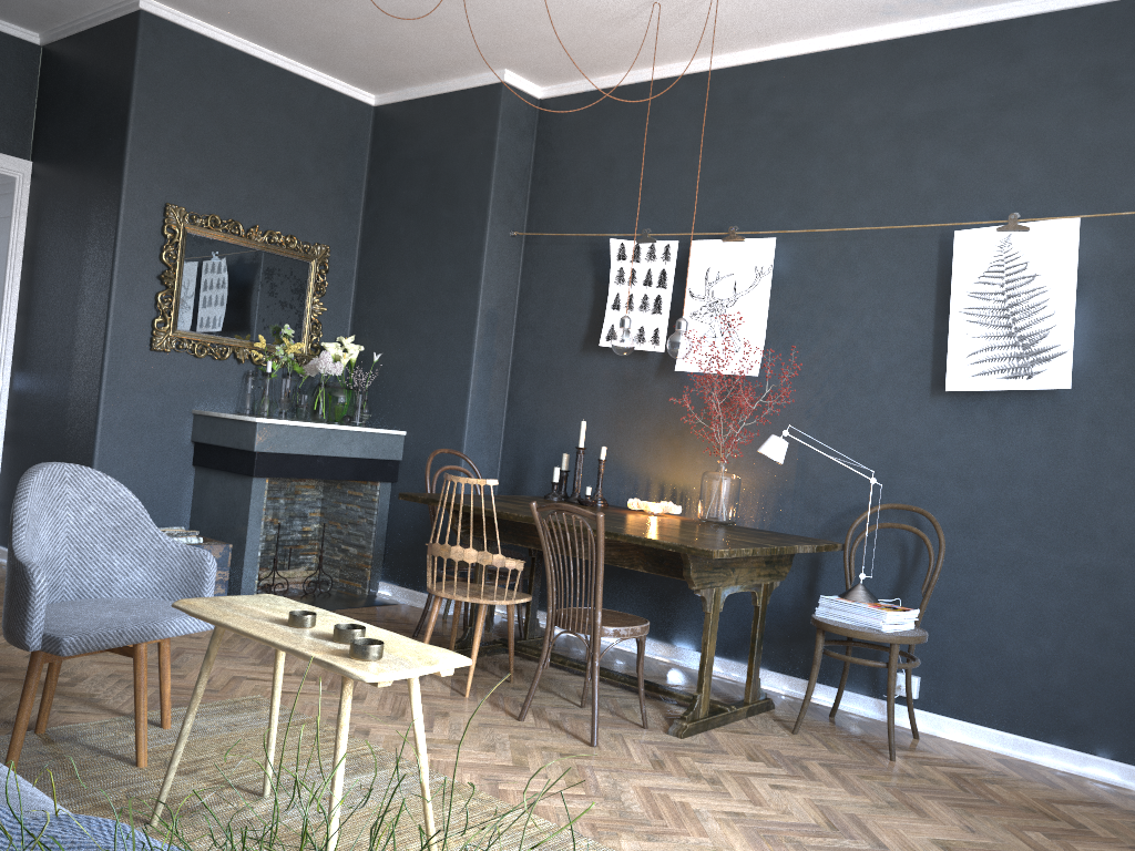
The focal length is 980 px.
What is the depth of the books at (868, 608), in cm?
385.9
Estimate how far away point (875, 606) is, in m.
3.853
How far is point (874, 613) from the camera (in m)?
3.857
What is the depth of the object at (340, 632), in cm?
220.3
